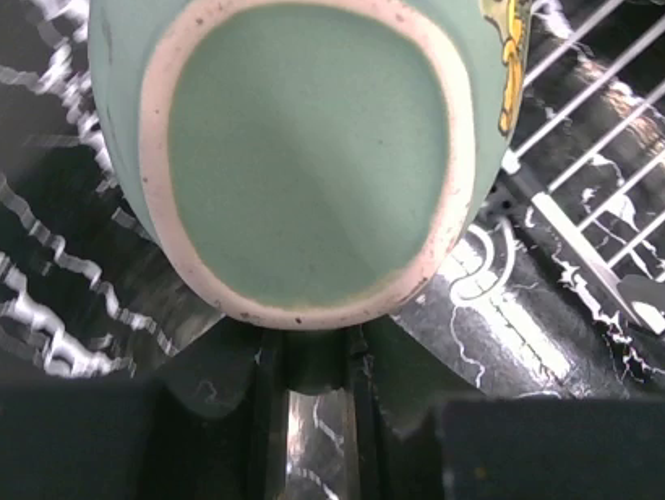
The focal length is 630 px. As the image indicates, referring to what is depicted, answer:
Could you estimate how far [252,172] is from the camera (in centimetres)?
7.8

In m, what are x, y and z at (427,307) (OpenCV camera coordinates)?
(0.052, 0.031, 0.353)

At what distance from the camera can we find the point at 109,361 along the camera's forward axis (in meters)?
0.348

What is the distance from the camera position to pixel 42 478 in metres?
0.031

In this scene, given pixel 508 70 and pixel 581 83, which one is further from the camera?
pixel 581 83

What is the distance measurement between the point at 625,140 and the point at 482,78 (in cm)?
30.5

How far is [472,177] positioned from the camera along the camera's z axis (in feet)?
0.267

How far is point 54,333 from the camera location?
34.5 cm

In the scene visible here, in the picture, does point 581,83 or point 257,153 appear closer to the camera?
point 257,153

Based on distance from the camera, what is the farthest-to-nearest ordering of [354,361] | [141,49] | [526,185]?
1. [526,185]
2. [354,361]
3. [141,49]

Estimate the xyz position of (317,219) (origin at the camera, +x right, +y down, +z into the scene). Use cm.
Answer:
(-0.2, -0.4, 8.1)

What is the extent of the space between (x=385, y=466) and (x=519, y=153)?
308mm

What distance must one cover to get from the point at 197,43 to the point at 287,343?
5.7 centimetres

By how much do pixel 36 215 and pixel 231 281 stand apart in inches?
11.40

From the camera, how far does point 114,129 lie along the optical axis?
0.084 meters

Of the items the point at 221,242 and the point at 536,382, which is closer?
the point at 221,242

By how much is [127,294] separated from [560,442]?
0.335 m

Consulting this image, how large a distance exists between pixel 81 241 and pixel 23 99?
81mm

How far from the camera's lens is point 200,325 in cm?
34.8

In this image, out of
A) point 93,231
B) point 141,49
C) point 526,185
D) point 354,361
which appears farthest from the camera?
point 93,231

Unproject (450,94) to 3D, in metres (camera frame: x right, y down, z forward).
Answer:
(0.014, -0.018, 0.073)

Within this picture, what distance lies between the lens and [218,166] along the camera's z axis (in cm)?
7.7

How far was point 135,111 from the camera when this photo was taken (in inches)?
2.98
